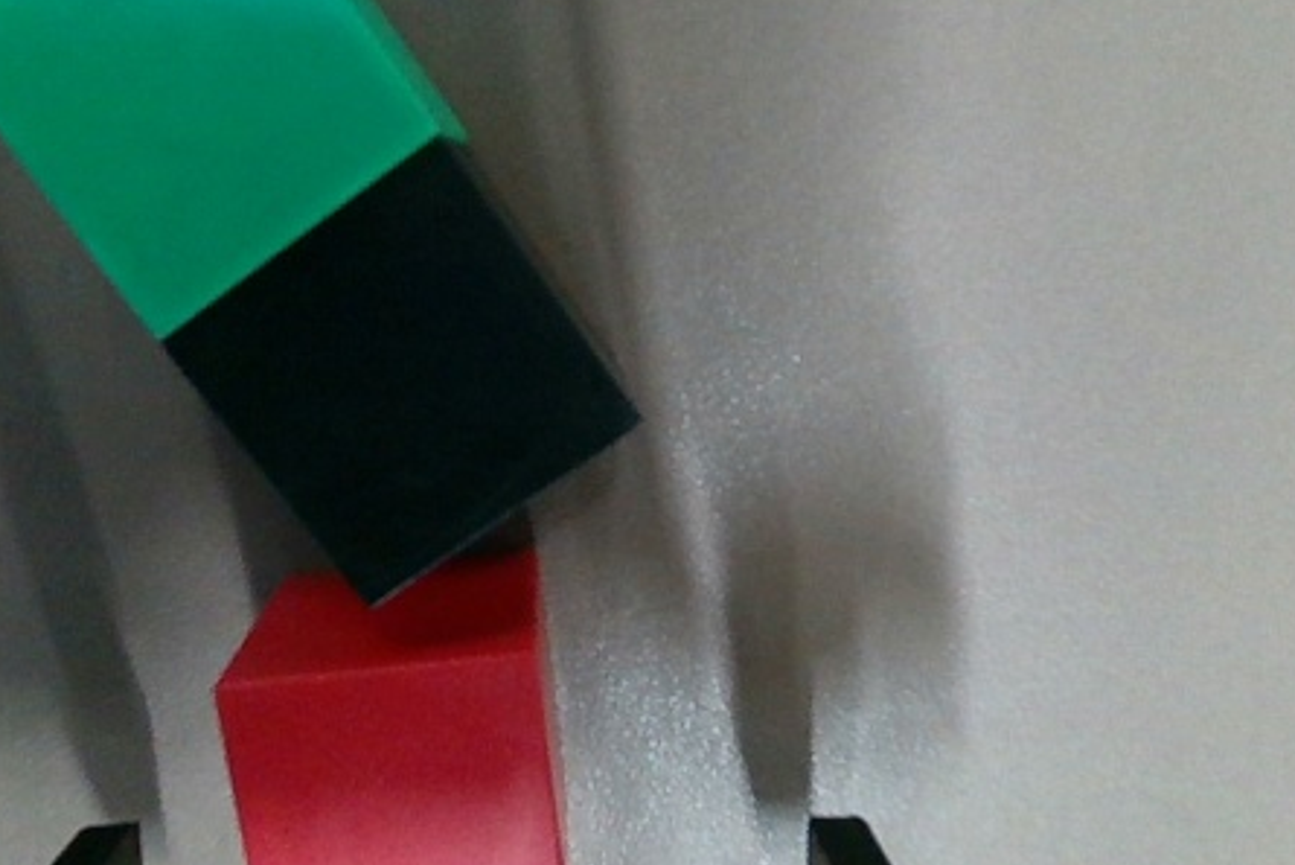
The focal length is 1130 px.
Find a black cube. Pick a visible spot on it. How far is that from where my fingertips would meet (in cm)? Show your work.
Where the fingertips would meet: pixel (477, 840), depth ≈ 16.4 cm
Black cube: pixel (403, 382), depth ≈ 10.8 cm
Forward = object depth − fingertip depth = 10.8 − 16.4 = -5.6 cm
Right of the fingertips ≈ -0.3 cm
Down from the fingertips ≈ -6.4 cm
Distance = √(forward² + right² + down²) = √((-5.6)² + (-0.3)² + (-6.4)²) = 8.5 cm
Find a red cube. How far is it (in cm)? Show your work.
Pixel: (391, 761)
Edges: (230, 776), (554, 741)
Size in the image = √((554 − 230)² + (776 − 741)²) = 326 px
Real size ≈ 3.4 cm
Depth = focal length × real size / size in the image = 1130 × 3.4 / 326 = 11.8 cm
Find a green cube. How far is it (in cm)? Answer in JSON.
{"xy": [181, 59], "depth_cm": 10.2}
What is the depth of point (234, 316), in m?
0.107
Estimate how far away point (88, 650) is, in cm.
15.3
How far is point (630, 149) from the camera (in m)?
0.139
